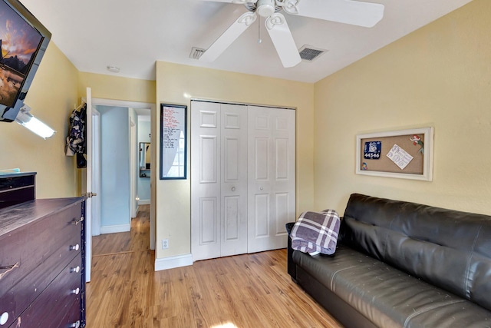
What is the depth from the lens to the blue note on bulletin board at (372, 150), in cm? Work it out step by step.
Edges: (372, 140), (372, 159)
True size across the line of sight ~ 20.6 cm
Size in pixels = 159 - 140 = 19 px
Focal length ~ 210 px
Depth = focal length * true size / size in pixels = 210 * 20.6 / 19 = 227.7 cm
